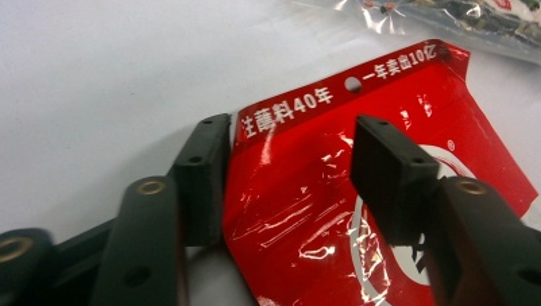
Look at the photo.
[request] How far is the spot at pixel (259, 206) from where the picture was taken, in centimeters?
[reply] around 9.5 centimeters
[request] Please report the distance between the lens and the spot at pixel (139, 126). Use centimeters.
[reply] around 10.0 centimeters
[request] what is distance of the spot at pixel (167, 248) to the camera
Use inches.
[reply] around 2.1 inches
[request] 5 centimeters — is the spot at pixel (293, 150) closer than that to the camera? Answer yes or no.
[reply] no
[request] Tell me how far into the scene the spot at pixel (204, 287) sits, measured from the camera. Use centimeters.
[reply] around 8.9 centimeters
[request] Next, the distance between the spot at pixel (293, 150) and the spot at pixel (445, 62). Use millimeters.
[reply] around 108 millimeters
